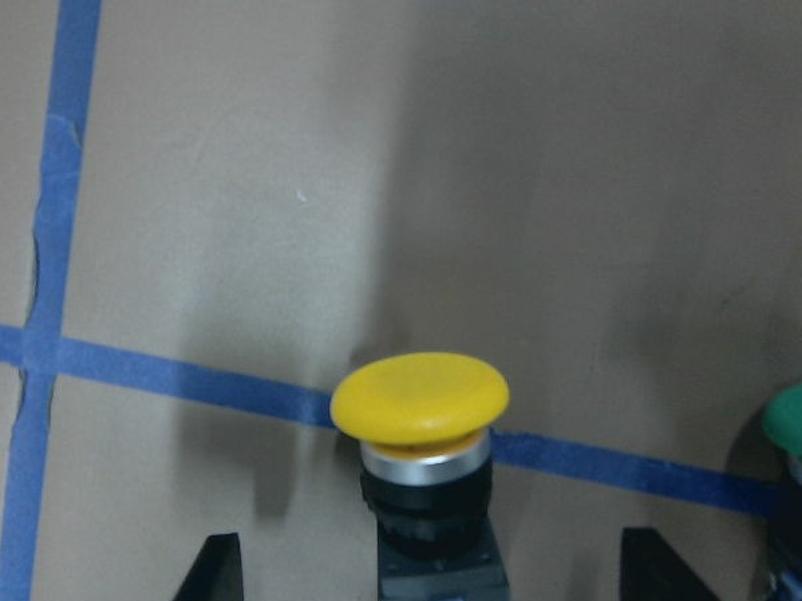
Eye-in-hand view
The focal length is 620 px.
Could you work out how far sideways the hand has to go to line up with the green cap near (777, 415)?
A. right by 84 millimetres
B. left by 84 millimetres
A
